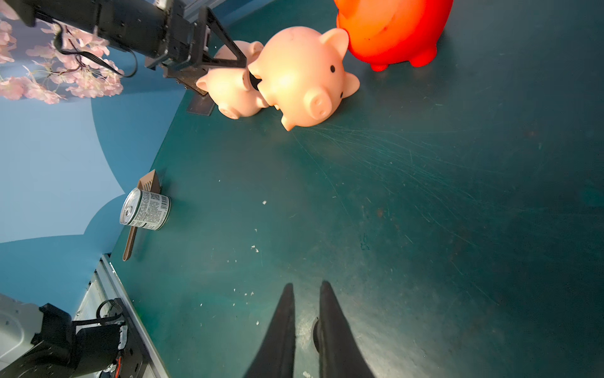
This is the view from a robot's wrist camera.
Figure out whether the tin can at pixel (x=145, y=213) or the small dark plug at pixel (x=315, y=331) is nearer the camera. The small dark plug
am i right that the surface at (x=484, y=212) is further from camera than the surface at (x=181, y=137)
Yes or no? No
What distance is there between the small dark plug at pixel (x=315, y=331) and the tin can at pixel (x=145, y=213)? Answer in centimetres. 41.3 centimeters
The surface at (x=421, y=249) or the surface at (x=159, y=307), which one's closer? The surface at (x=421, y=249)
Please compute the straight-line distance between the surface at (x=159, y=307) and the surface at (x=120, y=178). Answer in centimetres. 42.2 centimeters
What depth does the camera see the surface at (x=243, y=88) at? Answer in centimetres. 32.8 centimeters
